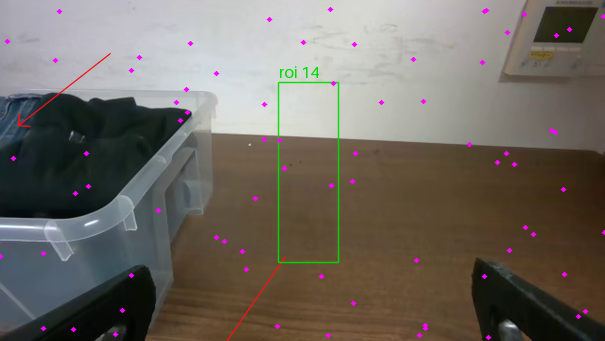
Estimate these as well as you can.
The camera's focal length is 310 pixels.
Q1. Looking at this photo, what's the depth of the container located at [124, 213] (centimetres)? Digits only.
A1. 19.0

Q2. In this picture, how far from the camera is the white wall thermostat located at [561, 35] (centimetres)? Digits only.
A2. 50.7

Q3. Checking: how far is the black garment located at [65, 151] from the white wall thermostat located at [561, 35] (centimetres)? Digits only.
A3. 70.7

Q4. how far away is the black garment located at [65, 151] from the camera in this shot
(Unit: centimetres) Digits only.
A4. 23.5

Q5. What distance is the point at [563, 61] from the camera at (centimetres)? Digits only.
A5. 52.5

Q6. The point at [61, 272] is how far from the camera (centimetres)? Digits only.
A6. 20.2

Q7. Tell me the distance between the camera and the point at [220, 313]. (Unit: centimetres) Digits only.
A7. 28.0

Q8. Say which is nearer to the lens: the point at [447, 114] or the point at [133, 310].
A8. point at [133, 310]

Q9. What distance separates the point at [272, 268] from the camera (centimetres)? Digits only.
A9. 32.8

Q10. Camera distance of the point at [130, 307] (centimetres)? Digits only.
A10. 7.9

